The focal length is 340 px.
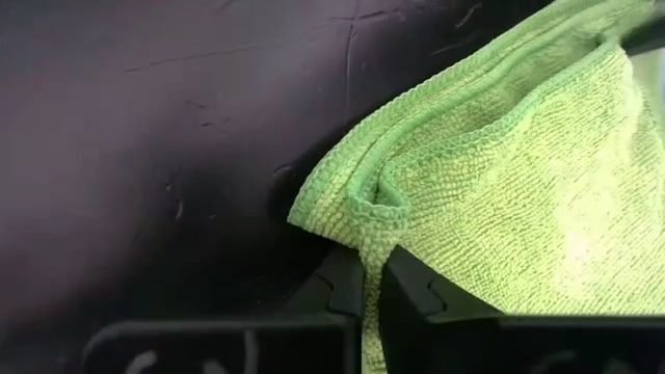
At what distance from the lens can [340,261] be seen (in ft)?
0.267

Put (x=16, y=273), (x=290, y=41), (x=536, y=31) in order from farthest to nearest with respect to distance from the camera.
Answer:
(x=536, y=31), (x=290, y=41), (x=16, y=273)

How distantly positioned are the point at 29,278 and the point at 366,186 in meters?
0.086

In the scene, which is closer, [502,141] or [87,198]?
[87,198]

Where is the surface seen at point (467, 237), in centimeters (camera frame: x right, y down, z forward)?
(4.6, 1.7, 11.7)

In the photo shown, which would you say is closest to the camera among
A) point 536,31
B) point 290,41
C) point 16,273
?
point 16,273

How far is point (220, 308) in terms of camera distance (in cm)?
9.2

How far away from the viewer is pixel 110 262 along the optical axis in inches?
3.19

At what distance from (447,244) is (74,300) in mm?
106

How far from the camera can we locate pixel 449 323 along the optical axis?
0.050 metres

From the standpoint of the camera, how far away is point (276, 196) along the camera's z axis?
0.319ft

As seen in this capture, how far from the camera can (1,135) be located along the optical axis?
2.85 inches

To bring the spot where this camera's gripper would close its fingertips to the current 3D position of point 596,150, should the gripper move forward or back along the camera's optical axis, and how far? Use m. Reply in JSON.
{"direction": "forward", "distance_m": 0.027}

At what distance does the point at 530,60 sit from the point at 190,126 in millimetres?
126

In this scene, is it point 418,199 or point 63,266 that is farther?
point 418,199

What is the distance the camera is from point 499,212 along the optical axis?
0.121 meters

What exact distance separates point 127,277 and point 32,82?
4.9cm

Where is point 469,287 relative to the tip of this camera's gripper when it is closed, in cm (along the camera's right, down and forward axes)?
(3.7, 1.5, 0.7)

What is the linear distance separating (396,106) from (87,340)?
10.7 cm

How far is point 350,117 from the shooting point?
0.106m

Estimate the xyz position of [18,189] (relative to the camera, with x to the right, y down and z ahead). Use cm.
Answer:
(-7.0, 0.0, 7.4)

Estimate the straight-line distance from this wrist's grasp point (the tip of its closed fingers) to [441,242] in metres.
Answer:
0.026

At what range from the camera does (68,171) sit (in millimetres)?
77

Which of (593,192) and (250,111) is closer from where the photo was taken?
(250,111)

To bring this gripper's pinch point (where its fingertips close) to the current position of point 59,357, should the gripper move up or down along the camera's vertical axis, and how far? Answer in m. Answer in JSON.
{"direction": "down", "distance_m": 0.020}

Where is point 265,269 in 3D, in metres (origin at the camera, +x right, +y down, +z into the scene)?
(-0.020, 0.023, 0.097)

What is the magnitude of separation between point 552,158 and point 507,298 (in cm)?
5.7
